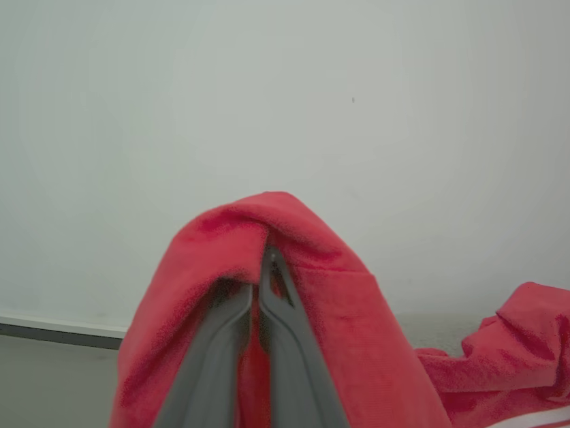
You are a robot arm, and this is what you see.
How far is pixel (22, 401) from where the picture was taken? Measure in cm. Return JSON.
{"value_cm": 61.7}
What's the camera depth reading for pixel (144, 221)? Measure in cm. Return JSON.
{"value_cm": 65.9}
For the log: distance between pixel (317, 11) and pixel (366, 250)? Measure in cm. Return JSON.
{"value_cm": 41.1}
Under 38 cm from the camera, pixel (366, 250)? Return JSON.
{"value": false}
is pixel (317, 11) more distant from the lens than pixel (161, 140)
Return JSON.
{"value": false}
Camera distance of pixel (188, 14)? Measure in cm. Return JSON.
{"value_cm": 53.4}
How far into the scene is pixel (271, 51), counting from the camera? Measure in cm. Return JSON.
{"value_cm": 54.5}
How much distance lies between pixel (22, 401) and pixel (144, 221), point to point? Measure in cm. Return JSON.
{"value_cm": 46.0}
